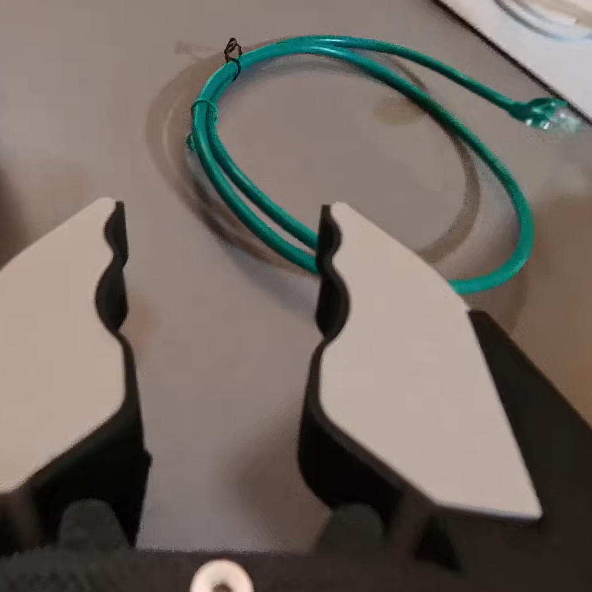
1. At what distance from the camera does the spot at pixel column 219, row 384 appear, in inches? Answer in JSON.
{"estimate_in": 7.4}
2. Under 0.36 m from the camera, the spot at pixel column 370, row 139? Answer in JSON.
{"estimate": true}
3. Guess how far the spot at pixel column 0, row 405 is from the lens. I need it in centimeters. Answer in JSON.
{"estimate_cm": 7.1}
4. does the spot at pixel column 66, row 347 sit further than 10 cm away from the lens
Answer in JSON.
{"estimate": false}
